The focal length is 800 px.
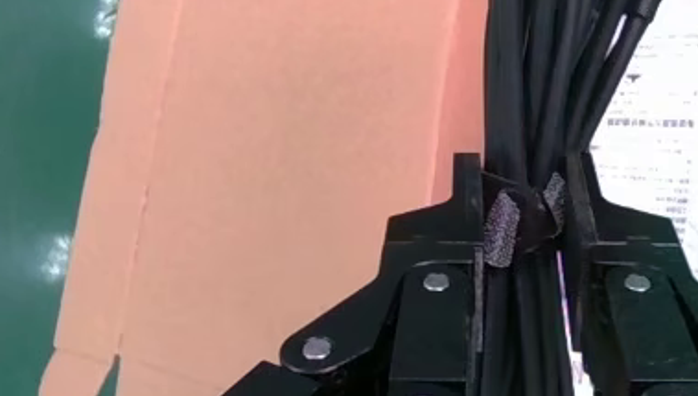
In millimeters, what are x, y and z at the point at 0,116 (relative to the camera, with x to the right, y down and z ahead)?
(-239, -58, 603)

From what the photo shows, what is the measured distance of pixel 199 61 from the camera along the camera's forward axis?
0.421m

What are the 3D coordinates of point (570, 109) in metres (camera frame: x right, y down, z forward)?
(0.043, -0.017, 0.152)

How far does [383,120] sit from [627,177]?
0.333 ft

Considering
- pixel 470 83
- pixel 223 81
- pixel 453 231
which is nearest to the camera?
pixel 453 231

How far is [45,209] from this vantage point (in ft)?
1.809

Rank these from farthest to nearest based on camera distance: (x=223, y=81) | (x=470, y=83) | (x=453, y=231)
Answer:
(x=223, y=81) > (x=470, y=83) > (x=453, y=231)

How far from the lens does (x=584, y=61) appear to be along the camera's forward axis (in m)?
0.150

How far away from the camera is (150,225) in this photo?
1.433 feet

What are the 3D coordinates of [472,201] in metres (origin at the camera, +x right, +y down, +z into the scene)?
(0.023, 0.001, 0.146)

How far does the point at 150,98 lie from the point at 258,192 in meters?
0.104

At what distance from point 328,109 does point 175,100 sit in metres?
0.110

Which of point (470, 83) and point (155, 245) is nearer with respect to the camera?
point (470, 83)

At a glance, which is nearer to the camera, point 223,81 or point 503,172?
point 503,172

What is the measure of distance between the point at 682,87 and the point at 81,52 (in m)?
0.398

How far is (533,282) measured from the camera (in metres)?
0.152

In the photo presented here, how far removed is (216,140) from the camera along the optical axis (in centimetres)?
40.5

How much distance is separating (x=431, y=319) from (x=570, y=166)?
5.3cm

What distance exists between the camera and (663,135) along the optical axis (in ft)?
0.917

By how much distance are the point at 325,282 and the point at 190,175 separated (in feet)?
0.353

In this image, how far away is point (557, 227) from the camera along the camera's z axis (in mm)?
151

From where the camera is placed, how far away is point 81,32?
0.544m
